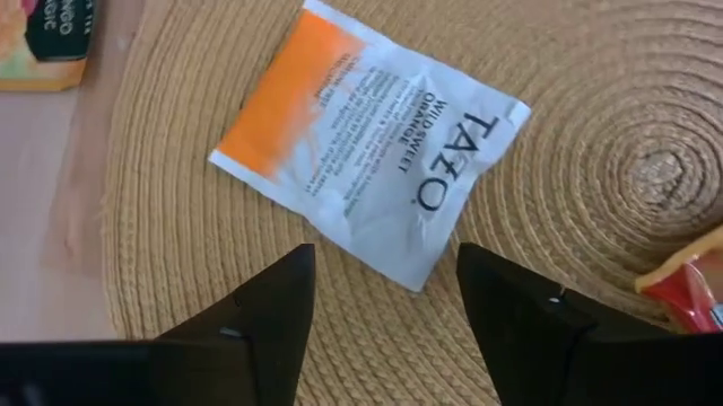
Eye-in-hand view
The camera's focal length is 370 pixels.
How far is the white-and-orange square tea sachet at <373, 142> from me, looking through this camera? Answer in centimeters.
Close to 11.6 centimeters.

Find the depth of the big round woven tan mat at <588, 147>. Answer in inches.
It's 4.3 inches away.

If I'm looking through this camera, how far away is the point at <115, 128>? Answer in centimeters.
Maybe 13.2 centimeters.

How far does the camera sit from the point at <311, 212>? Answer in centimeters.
Estimated at 11.7 centimeters.

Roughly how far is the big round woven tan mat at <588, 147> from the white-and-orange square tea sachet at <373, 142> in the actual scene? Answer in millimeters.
Around 64 millimeters, point to point.

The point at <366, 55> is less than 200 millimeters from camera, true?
Yes.

